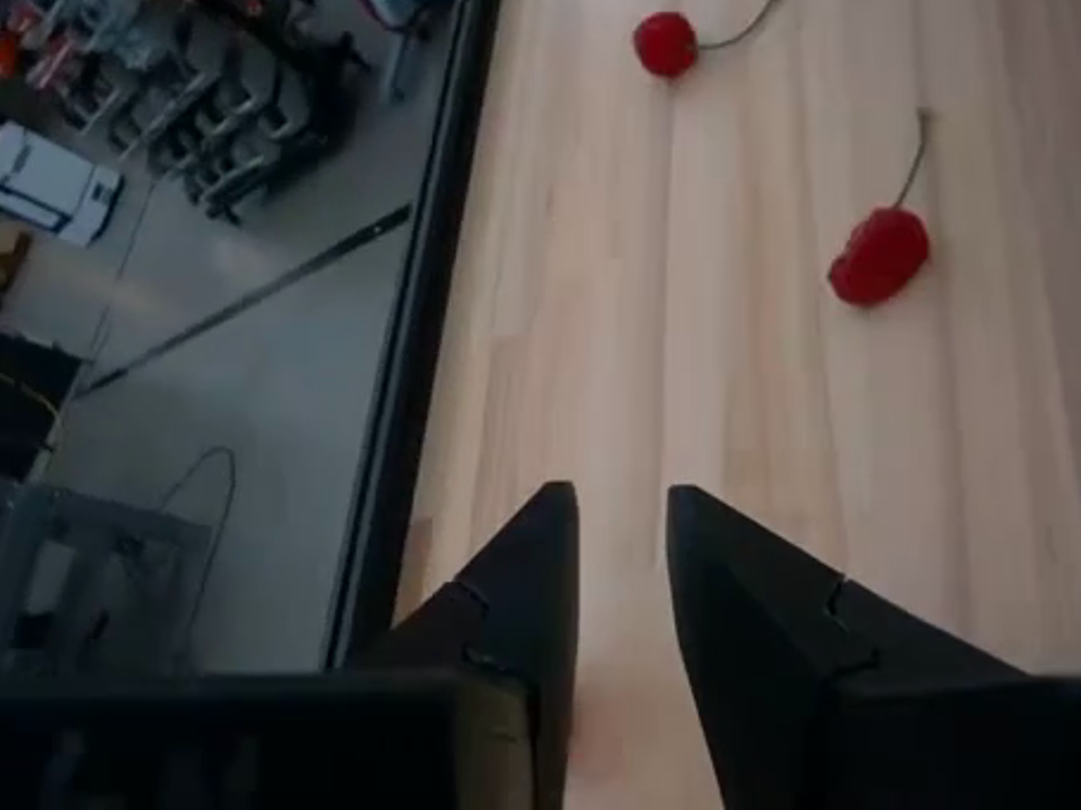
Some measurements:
Query: Before I go further, how long is the red fruit at (887,252) (inches)?
Result: 1.2 inches
Query: Please check if the red fruit at (887,252)'s width goes beyond 2 inches.
Result: Nope
